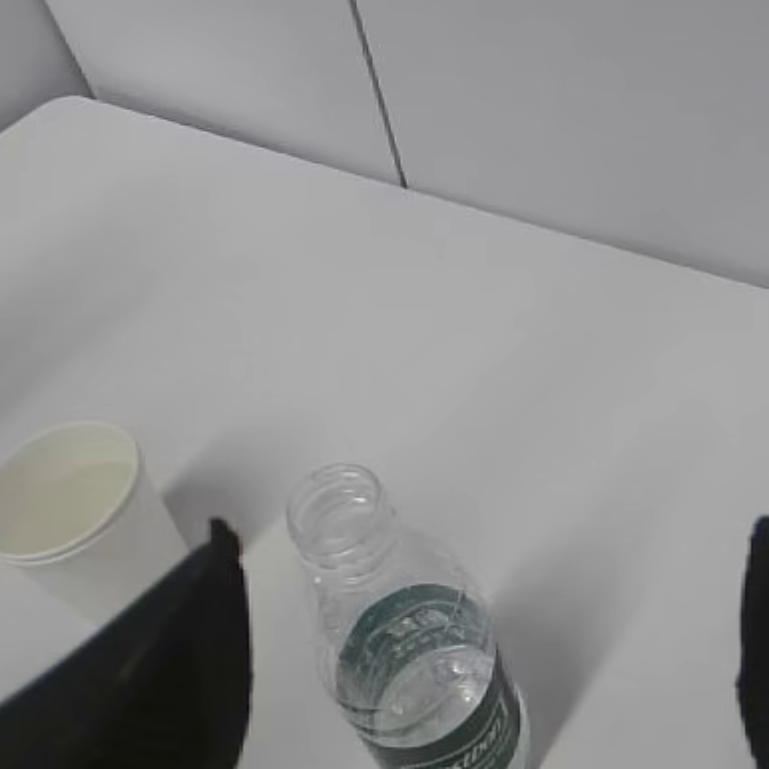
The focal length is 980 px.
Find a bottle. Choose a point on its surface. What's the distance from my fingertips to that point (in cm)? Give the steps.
Where the fingertips would meet: at (493, 595), depth ≈ 12.1 cm
Bottle: at (415, 676), depth ≈ 30.9 cm
Ahead = object depth − fingertip depth = 30.9 − 12.1 = 18.8 cm
Right of the fingertips ≈ -2.6 cm
Down from the fingertips ≈ 6.5 cm
Distance = √(ahead² + right² + down²) = √(18.8² + (-2.6)² + 6.5²) = 20.1 cm
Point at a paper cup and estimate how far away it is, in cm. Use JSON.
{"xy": [70, 511], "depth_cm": 44.2}
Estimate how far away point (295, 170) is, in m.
0.722
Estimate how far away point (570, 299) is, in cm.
56.9
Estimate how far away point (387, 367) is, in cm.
55.9
